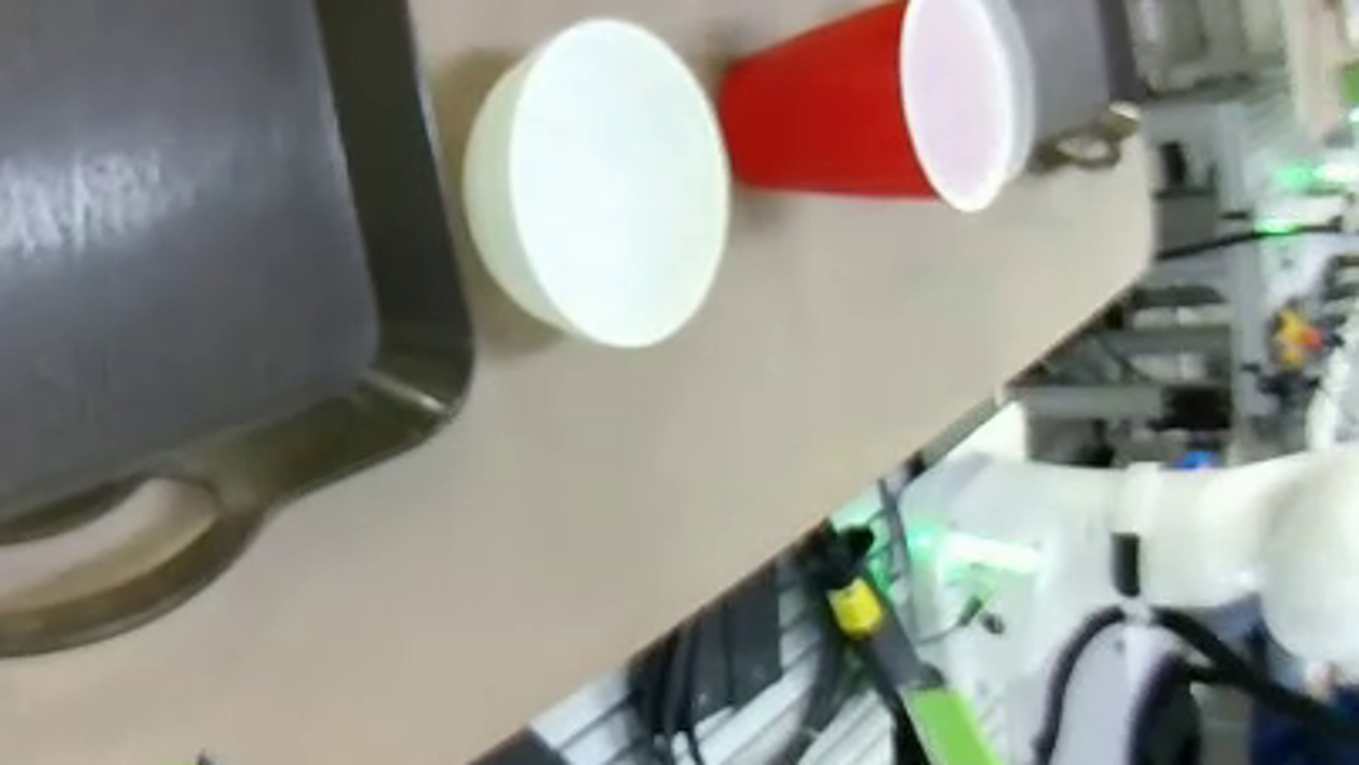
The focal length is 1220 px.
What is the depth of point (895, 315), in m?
0.653
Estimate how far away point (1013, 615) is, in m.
0.931
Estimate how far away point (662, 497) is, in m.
0.501
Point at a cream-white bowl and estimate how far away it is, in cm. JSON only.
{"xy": [595, 163], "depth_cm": 41.6}
